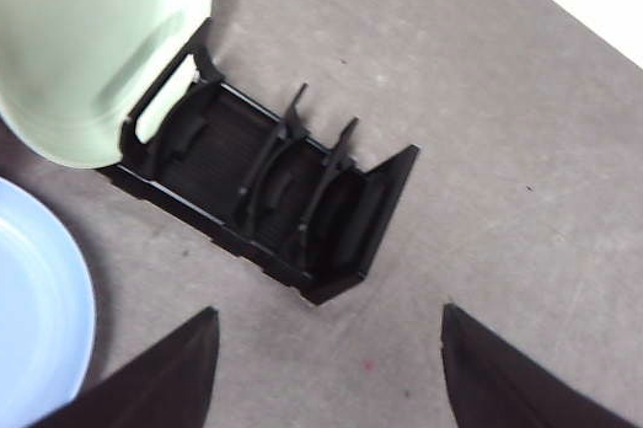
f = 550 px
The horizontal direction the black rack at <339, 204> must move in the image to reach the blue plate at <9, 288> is left.
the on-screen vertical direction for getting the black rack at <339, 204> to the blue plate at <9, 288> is down
